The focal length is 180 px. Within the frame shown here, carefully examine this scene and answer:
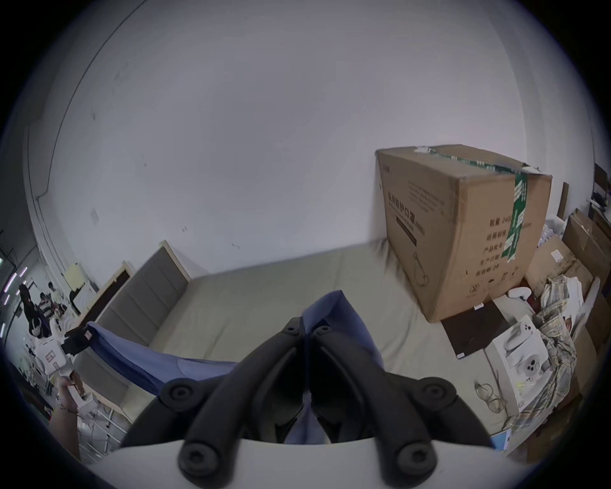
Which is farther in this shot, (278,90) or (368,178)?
(368,178)

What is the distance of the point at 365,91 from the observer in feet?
2.026

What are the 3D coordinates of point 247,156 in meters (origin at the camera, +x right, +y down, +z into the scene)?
(-0.294, -0.448, 0.817)

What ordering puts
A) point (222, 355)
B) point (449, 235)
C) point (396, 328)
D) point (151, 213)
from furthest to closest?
point (151, 213) > point (222, 355) > point (396, 328) > point (449, 235)

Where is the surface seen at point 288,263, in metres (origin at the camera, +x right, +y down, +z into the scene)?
(-0.104, 0.112, 1.074)

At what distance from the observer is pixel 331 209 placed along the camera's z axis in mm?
953

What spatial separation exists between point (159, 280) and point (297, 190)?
43.69 inches

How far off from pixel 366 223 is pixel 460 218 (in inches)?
26.82

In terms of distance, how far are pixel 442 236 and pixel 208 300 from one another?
1.176 meters

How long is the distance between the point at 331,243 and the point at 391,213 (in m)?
0.393

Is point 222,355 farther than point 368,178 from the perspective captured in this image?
No

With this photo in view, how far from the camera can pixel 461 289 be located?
408mm

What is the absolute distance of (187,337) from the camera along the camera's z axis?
0.735 meters

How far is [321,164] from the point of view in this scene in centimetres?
82.9

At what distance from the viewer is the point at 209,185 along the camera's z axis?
2.952 feet

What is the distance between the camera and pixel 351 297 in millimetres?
725

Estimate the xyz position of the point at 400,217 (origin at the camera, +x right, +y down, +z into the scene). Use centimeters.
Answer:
(40.4, -11.6, 69.2)

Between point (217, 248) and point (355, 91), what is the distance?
121.3 centimetres

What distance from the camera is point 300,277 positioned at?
93.2 cm

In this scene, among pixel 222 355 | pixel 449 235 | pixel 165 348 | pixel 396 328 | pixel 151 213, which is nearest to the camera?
pixel 449 235

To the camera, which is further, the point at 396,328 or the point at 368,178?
the point at 368,178

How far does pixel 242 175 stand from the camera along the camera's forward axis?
872 mm

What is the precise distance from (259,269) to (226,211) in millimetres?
412
